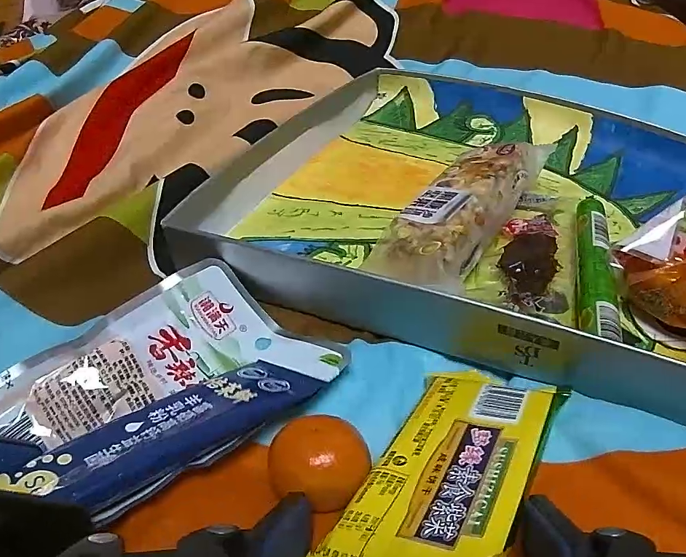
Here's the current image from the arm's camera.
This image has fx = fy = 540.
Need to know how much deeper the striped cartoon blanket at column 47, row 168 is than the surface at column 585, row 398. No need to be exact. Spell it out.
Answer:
one hundred forty-six millimetres
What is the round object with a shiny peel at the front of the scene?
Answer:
An orange or mandarin
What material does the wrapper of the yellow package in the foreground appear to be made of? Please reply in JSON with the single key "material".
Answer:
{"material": "plastic"}
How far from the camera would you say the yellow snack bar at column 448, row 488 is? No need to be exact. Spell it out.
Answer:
one hundred forty-six millimetres
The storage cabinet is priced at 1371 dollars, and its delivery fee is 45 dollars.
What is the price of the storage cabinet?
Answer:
The storage cabinet is priced at 1371 dollars.
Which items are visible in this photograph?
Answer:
The photograph shows a shallow box or tray holding several packaged snacks, a blue and white pouch, a citrus fruit, a yellow packet, a patterned blanket and parts of a dark gripper.
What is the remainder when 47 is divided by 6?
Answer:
The remainder when 47 is divided by 6 is 5.
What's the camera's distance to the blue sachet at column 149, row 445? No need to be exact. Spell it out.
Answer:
one hundred sixty-seven millimetres
